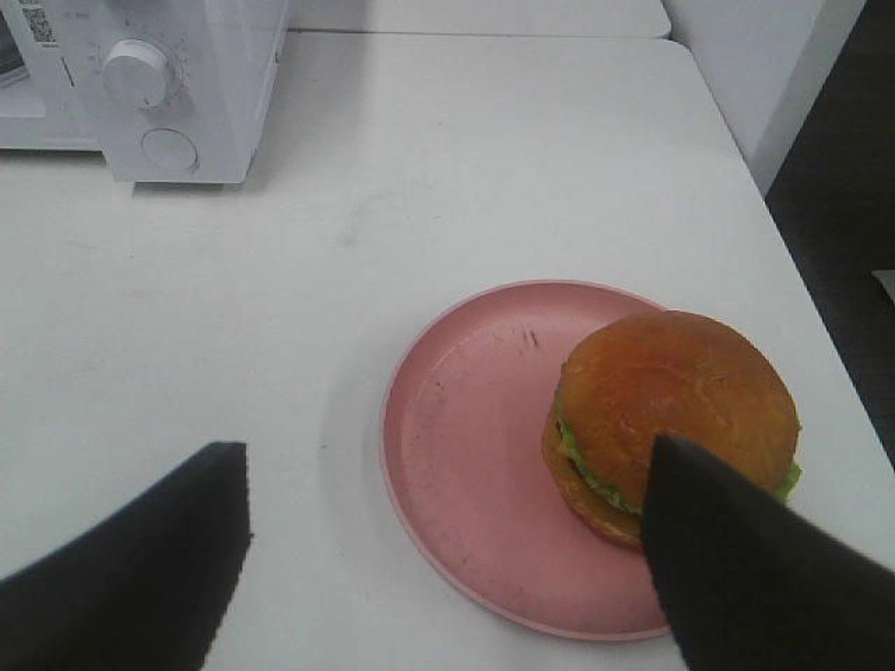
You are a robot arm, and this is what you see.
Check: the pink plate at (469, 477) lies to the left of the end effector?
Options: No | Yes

No

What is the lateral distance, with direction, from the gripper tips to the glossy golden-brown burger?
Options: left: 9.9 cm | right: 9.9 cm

right: 9.9 cm

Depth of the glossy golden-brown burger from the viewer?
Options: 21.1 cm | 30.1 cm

30.1 cm

